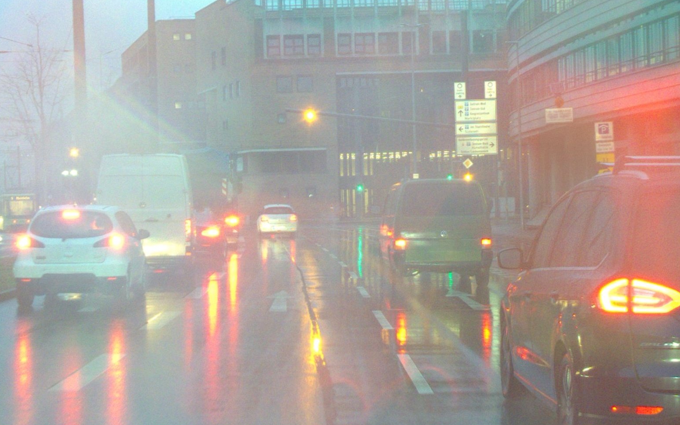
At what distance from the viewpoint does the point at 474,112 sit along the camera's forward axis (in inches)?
3122

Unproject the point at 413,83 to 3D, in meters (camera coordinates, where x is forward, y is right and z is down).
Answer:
(79.41, 3.91, -6.78)

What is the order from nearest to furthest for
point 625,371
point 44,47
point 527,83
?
point 625,371
point 44,47
point 527,83

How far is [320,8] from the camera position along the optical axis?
7908cm

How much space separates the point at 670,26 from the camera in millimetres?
37104

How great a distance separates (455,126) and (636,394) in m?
72.3

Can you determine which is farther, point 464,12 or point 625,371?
point 464,12

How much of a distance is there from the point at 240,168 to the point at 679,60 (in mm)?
19526

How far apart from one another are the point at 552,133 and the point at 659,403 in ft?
157

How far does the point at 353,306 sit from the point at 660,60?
4376 cm

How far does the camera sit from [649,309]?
7.56m

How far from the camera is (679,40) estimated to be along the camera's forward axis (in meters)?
37.1

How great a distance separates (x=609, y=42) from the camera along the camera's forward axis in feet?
123

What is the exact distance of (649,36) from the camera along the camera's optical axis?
37290 millimetres

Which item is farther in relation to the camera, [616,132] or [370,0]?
[370,0]

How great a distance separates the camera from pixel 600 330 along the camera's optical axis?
7529mm

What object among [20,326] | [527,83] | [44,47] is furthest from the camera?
[527,83]

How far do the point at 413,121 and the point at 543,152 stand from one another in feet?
82.4

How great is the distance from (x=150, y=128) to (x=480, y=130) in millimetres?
17352

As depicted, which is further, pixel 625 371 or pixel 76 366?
pixel 76 366

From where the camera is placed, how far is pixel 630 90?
123ft

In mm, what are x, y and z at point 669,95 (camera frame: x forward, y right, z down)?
(37271, 8166, -2884)

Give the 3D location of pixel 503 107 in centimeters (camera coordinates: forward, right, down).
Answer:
(7911, 859, -550)
